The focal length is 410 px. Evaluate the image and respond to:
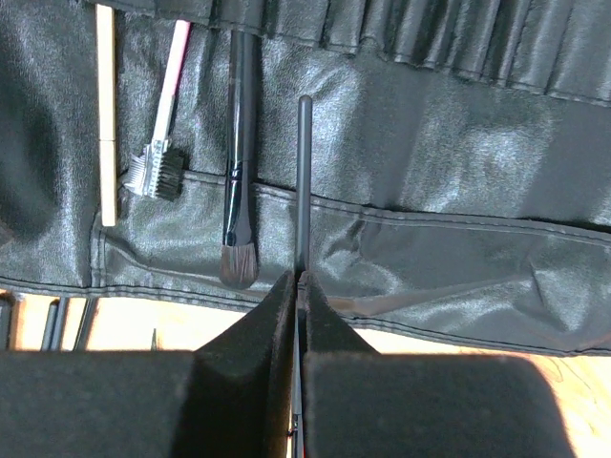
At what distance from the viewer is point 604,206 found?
195mm

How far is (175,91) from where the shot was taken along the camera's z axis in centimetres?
17.9

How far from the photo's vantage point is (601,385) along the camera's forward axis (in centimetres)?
24.5

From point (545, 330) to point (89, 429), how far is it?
23.6cm

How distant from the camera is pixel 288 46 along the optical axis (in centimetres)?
17.3

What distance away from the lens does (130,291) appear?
21.5cm

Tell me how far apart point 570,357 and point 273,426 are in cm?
23.4

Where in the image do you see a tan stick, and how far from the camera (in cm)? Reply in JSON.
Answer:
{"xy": [105, 125], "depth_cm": 18.0}

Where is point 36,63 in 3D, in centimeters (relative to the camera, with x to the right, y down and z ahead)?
(-11.4, -7.0, 17.5)

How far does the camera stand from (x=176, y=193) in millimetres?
195

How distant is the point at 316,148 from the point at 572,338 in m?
0.170

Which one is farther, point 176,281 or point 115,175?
point 176,281

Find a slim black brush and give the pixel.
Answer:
(303, 172)

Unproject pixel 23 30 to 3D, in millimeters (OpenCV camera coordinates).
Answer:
(-116, -82, 171)

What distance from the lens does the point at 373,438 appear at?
0.029 meters

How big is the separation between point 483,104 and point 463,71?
0.059 ft

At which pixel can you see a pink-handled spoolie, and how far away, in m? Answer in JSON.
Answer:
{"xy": [166, 95], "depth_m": 0.177}

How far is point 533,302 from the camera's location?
0.681ft

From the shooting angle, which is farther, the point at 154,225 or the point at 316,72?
the point at 154,225
